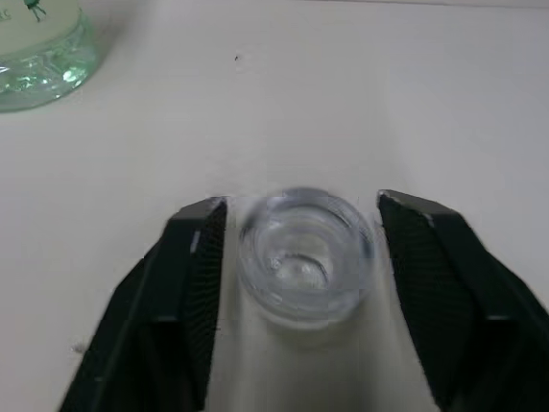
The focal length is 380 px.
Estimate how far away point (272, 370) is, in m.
0.09
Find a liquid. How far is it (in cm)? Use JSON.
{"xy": [29, 80], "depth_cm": 14.3}
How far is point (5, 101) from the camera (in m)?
0.14
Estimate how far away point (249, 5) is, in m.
0.21
